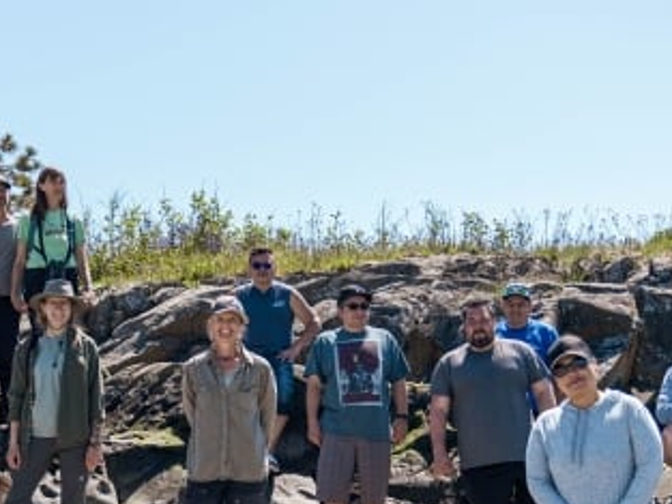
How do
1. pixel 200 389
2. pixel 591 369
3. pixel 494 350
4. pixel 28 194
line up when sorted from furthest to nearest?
1. pixel 28 194
2. pixel 494 350
3. pixel 200 389
4. pixel 591 369

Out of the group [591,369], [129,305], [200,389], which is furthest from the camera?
[129,305]

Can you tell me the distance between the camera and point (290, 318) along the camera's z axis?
33.7ft

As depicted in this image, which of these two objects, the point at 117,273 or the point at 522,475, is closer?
the point at 522,475

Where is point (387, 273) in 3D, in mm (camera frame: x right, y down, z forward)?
(584, 255, 14066)

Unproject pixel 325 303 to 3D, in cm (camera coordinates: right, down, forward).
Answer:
(-13, 58, 1359)

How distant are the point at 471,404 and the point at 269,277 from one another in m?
2.20

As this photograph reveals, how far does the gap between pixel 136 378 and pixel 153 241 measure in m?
5.49

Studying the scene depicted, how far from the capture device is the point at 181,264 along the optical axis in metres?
15.4

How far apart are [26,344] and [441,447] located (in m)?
3.05

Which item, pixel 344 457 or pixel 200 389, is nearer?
pixel 200 389

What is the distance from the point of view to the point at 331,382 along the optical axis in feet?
31.0

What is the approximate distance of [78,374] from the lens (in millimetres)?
8255

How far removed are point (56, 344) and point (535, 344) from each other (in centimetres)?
386

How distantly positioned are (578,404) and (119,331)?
27.5 feet

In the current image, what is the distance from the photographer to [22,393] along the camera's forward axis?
8.31 m

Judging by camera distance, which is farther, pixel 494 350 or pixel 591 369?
pixel 494 350

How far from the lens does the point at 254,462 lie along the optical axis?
7159mm

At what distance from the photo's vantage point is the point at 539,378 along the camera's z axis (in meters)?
8.99

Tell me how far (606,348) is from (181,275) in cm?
527

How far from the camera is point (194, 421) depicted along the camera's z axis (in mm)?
7188

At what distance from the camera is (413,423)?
11.9 meters

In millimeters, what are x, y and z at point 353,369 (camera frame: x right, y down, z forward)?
(129, 915, 9383)
